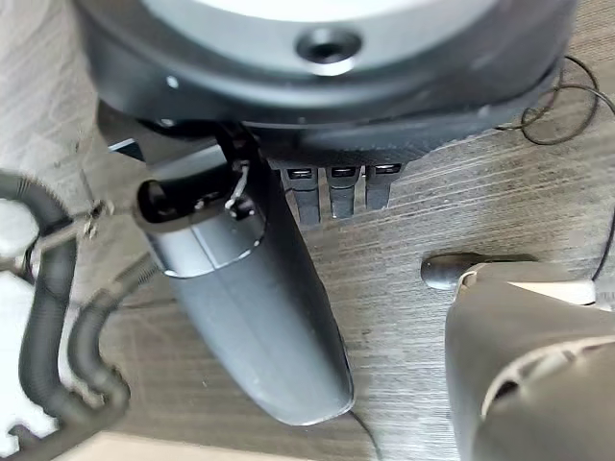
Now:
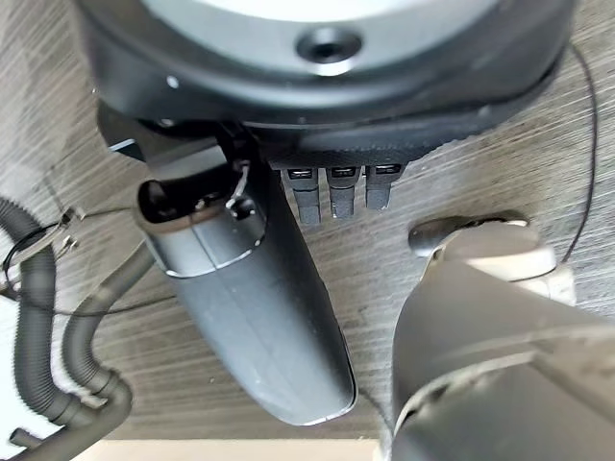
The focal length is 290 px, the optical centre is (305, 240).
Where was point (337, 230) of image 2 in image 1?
[350, 250]
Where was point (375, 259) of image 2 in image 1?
[384, 284]
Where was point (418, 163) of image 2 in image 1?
[441, 196]
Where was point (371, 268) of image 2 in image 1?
[380, 292]
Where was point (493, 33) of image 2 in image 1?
on the gripper
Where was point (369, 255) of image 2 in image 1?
[379, 280]
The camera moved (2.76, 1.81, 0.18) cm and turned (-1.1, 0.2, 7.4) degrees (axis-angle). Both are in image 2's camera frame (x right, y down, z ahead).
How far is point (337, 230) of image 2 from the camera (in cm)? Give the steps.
Match in image 1: (350, 250)
Lens distortion: small
Without the rotation = (350, 250) rotated by (1.1, -0.2, -7.4) degrees = (350, 239)
Disparity in x = 350 − 337 = 13 px
Pixels from centre = 350 − 305 = 45 px
Depth = (focal length × move right − pixels from centre × move ahead) / disparity = (290 × 2.76 − 45 × 0.18) / 13 = (800.4 − 8.1) / 13 = 792.3 / 13 = 60.9 cm
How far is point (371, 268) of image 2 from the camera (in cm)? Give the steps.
Match in image 1: (380, 292)
Lens distortion: small
Without the rotation = (380, 292) rotated by (1.1, -0.2, -7.4) degrees = (384, 276)
Disparity in x = 384 − 371 = 13 px
Pixels from centre = 384 − 305 = 79 px
Depth = (focal length × move right − pixels from centre × move ahead) / disparity = (290 × 2.76 − 79 × 0.18) / 13 = (800.4 − 14.22) / 13 = 786.18 / 13 = 60.5 cm
